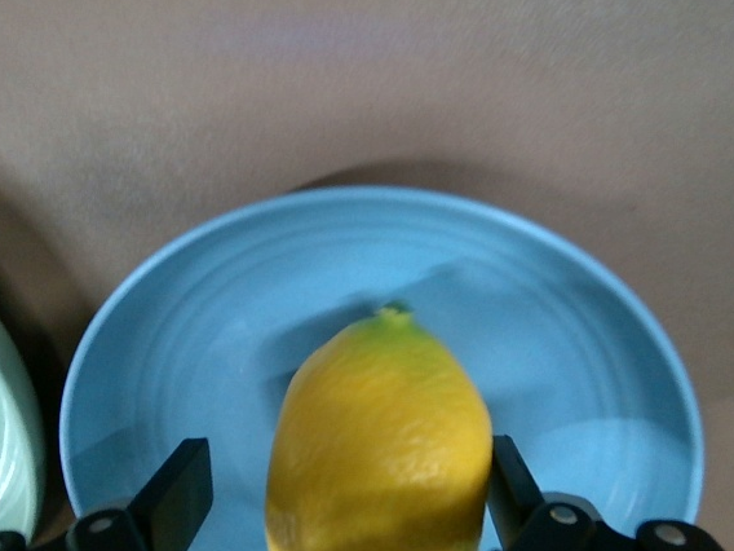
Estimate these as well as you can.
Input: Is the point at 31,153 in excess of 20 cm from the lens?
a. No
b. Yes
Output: a
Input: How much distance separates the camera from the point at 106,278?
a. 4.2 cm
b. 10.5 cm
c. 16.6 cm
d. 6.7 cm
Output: c
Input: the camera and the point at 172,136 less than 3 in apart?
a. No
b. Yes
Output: a
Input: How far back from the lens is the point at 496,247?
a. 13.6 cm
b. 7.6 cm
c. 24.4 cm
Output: a
